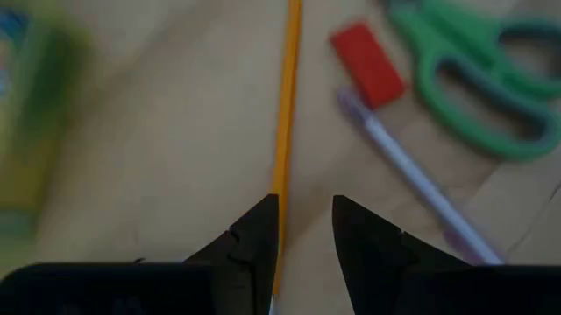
Which side of the image centre is crowded by the green-handled scissors, right or left? Answer in JSON.
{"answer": "right"}

Were the green-handled scissors moved across to the gripper's other side, would it appear left of the gripper in the image? Answer in JSON.
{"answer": "yes"}

Where would you grab the red eraser, its left or right side, to pull it in toward the middle of the image? Answer in JSON.
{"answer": "left"}

If the robot turns its camera a little to the right, does the red eraser move toward the middle of the view? Answer in JSON.
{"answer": "yes"}

